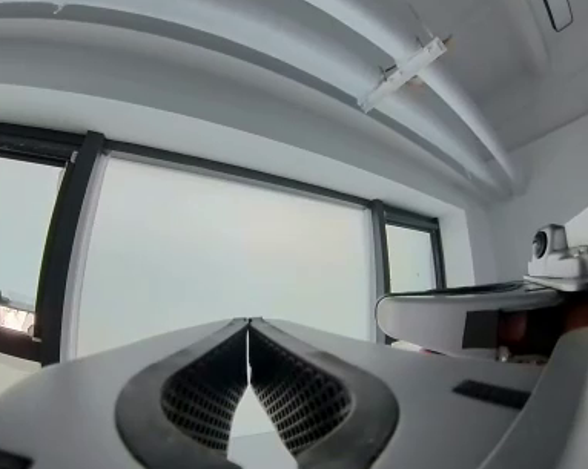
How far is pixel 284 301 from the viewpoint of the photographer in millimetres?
1131

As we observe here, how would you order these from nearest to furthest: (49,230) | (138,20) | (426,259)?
(138,20) < (49,230) < (426,259)

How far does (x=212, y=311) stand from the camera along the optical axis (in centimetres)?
93.2

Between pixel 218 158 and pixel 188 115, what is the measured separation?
12.52 inches

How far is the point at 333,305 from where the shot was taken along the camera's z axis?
129.2 centimetres

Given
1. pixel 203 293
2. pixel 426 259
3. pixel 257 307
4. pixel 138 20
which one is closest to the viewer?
pixel 138 20

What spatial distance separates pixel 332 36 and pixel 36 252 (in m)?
1.405

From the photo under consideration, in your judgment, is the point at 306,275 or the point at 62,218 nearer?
the point at 62,218

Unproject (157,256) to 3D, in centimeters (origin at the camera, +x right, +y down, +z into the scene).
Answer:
(-54.7, 10.3, 83.9)

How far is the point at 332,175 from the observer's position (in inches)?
45.59

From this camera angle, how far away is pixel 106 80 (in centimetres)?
50.3

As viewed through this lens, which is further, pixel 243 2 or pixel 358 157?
pixel 358 157

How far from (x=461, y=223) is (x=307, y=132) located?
1.629 meters

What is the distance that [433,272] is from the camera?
74.42 inches

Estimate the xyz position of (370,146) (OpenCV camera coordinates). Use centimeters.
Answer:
(41.9, -45.7, 117.8)

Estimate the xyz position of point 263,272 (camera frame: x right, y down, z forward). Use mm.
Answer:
(-142, 179, 1091)

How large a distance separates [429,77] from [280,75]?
1.966 ft

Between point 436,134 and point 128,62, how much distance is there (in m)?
1.462

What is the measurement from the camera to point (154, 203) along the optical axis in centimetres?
85.7

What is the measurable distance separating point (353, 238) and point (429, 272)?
880 millimetres

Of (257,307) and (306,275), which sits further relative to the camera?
(306,275)

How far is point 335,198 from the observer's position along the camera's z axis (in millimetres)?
1364

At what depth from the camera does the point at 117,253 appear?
75.0 cm
